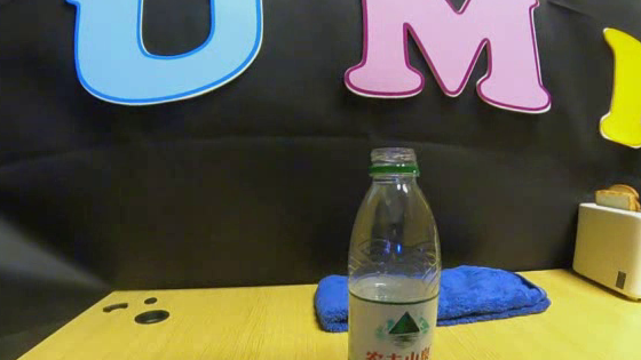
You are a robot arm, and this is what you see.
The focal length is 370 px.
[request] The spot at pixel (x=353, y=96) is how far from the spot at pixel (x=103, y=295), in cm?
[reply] 55.1
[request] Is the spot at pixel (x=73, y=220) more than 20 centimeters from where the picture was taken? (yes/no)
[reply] yes
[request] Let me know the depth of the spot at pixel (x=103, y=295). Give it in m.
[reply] 0.533
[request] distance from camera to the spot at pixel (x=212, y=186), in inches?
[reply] 20.3
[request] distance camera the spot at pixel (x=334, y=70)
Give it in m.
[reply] 0.494
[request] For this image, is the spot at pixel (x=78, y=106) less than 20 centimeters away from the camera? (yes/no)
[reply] no
